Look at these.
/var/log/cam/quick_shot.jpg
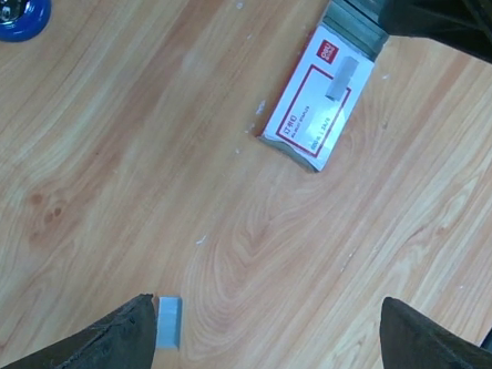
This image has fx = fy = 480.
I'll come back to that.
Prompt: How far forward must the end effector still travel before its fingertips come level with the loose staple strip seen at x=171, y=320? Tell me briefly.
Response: 5.5 centimeters more.

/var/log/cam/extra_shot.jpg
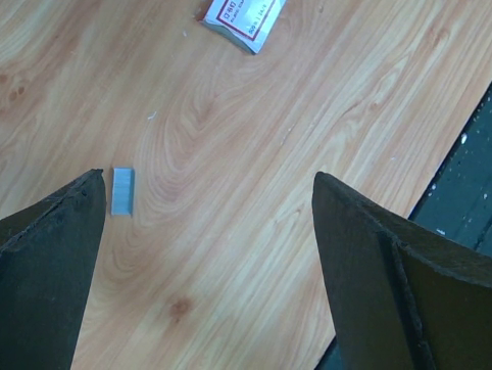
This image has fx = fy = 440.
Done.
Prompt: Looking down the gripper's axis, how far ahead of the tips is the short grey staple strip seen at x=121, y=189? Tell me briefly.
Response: 5.7 centimeters ahead.

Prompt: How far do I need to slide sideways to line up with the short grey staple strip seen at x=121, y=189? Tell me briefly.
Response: Close to 5.3 centimeters left.

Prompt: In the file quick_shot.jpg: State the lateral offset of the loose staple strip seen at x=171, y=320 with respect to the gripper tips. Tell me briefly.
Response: My estimate is 5.4 centimeters left.

